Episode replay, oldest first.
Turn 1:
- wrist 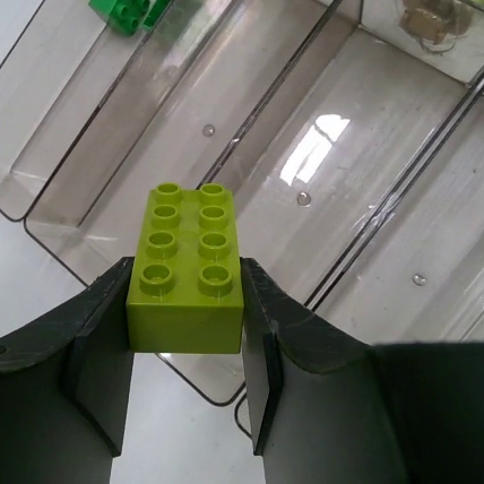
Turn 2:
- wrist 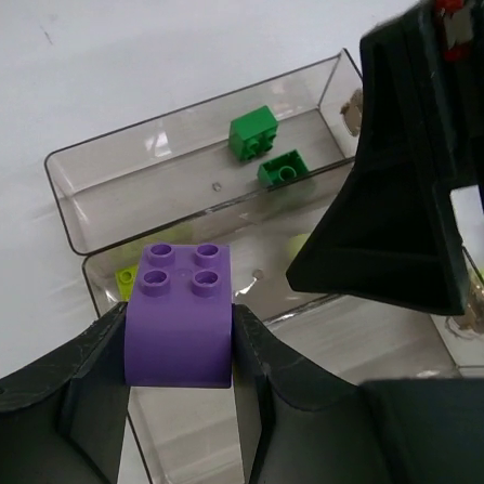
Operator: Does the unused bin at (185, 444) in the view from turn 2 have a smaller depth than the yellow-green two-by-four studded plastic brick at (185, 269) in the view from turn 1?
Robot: No
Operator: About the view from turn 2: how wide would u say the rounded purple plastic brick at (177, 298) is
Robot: 0.031m
